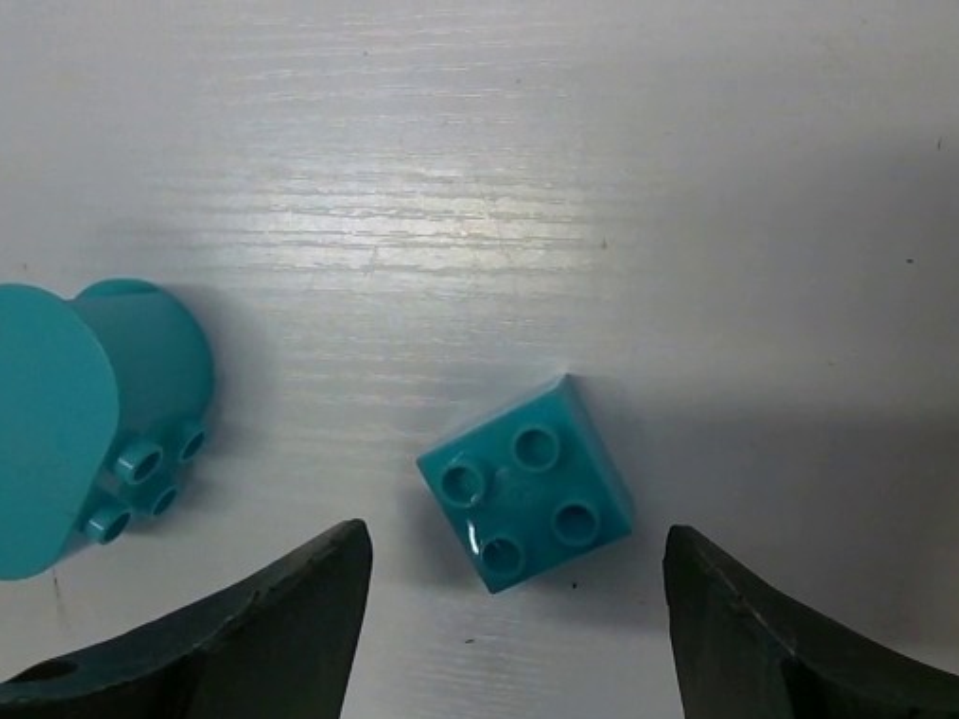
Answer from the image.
Q1. how much further forward from the jaw tips to the rounded teal brick near column 55, row 428
I need it in inches. Use a full sentence.
A1. Along the gripper's pointing direction, the rounded teal brick near column 55, row 428 lies ahead of the fingertips by 0.3 inches.

Q2. To center the gripper on the rounded teal brick near column 55, row 428, go left or right? Use a full sentence.
A2. Relative to the end effector, the rounded teal brick near column 55, row 428 falls on the left.

Q3. distance left right from fingers to the small teal square brick near column 526, row 506, in inches? Use a full sentence.
A3. To line the gripper up with the small teal square brick near column 526, row 506, it needs to move 0.1 inches to the right.

